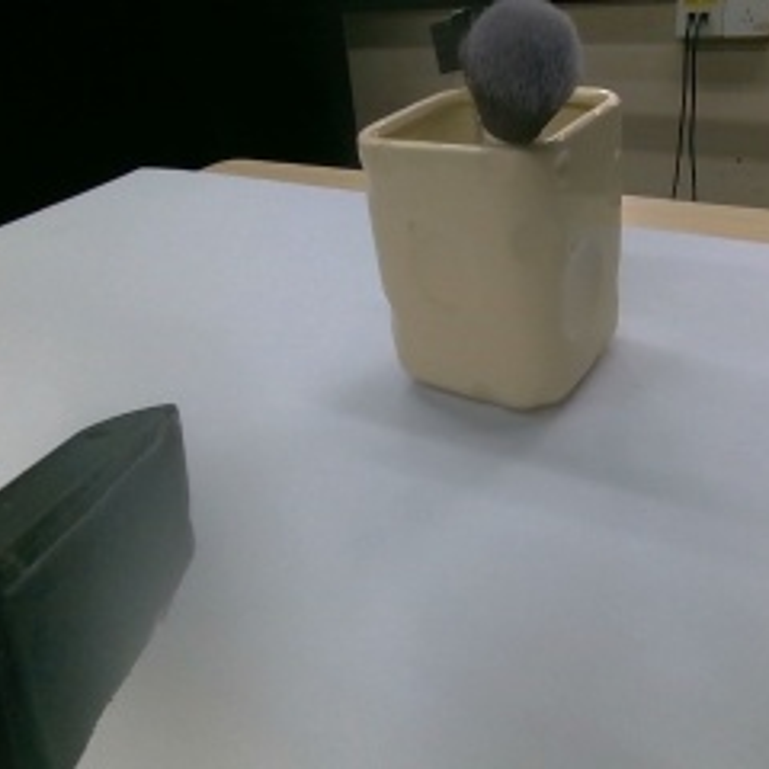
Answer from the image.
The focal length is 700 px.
> Not the length, the width: how wide is the cream square cup located at (495, 216), in m? Leave out the unit.
0.097
